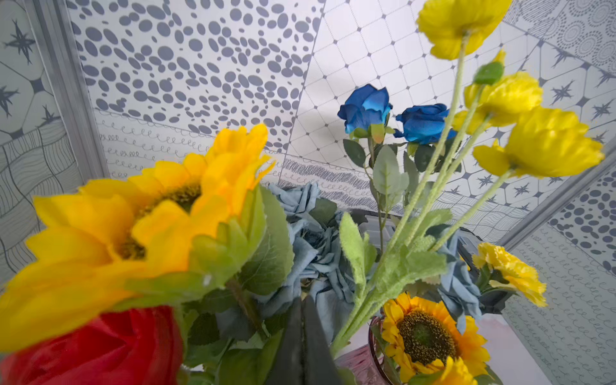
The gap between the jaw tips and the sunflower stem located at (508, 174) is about 18 centimetres.
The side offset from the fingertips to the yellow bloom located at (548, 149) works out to 16 centimetres to the right.
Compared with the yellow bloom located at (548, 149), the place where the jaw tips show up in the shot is lower.
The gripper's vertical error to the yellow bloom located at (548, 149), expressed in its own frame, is 5 centimetres up.
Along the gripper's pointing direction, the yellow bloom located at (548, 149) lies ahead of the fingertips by 7 centimetres.
